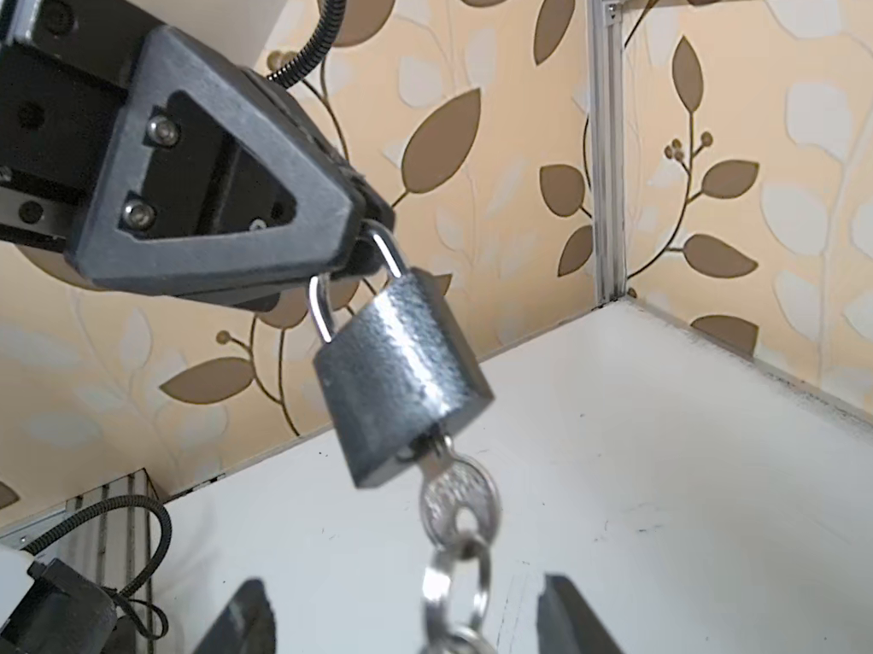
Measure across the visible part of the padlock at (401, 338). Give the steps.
True size ~ 3.2 cm
Edges: (318, 380), (452, 313)
Apparent size = sqrt((452 - 318)**2 + (380 - 313)**2) = 150 px
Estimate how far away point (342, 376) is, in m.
0.116
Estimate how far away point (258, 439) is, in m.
0.780
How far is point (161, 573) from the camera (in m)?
0.580
